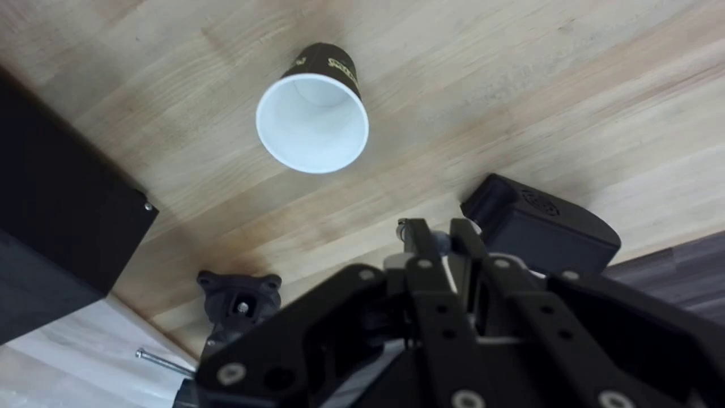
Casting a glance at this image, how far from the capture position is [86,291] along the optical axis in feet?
1.339

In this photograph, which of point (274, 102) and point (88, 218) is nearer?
point (274, 102)

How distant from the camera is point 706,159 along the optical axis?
0.464 m

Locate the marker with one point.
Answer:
[443, 244]

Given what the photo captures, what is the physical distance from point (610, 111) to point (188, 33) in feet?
1.398

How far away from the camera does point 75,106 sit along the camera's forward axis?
443 millimetres

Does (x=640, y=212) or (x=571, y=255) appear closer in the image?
(x=571, y=255)

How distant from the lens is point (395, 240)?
0.563 meters

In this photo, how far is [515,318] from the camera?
3.95 inches

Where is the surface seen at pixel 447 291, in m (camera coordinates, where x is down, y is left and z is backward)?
(0.022, -0.021, -0.106)

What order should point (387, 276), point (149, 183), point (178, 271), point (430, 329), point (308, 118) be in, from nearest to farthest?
1. point (430, 329)
2. point (387, 276)
3. point (308, 118)
4. point (149, 183)
5. point (178, 271)

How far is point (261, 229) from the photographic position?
556 millimetres

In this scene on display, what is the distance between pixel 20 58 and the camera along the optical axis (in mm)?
409

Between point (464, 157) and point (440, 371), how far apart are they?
0.417 m

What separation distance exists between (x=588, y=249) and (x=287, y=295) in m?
0.427

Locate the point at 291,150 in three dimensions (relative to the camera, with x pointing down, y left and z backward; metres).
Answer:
(-0.046, 0.062, -0.347)

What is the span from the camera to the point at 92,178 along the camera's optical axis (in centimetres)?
45.3

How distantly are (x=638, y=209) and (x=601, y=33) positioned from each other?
24.4 cm
